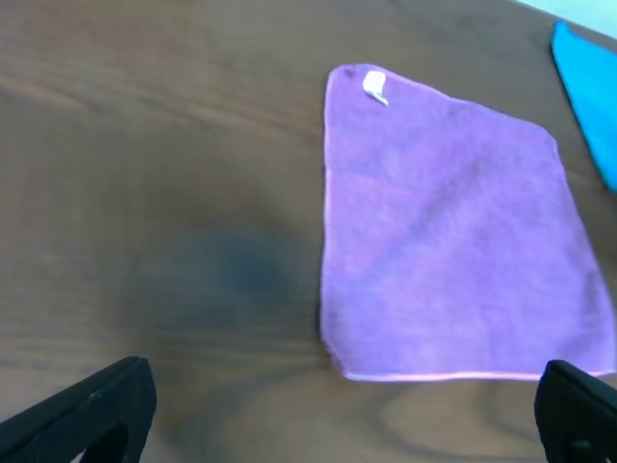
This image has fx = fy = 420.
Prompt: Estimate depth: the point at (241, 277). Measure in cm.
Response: 28.6 cm

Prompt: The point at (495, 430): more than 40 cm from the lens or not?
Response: Nope

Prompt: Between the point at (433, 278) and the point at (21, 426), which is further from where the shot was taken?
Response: The point at (433, 278)

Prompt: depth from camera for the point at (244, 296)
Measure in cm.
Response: 28.1 cm

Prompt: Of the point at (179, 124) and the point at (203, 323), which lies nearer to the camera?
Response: The point at (203, 323)

